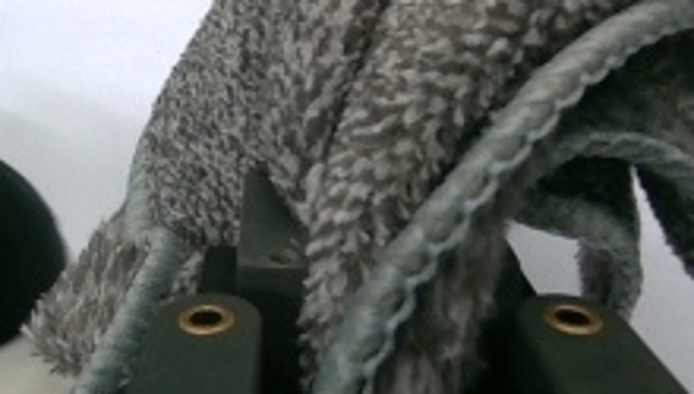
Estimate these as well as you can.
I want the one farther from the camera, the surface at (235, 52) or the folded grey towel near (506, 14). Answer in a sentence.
Looking at the surface at (235, 52) and the folded grey towel near (506, 14), the one further back is the surface at (235, 52).
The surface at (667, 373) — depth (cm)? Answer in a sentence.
The surface at (667, 373) sits 6.9 centimeters from the camera.
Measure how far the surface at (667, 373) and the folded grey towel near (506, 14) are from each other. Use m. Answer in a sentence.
The surface at (667, 373) and the folded grey towel near (506, 14) sit about 0.039 meters from each other.
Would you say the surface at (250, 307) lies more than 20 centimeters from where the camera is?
No.
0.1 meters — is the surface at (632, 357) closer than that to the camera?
Yes.
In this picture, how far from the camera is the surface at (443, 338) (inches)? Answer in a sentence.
Looking through the camera, the surface at (443, 338) is about 2.9 inches away.
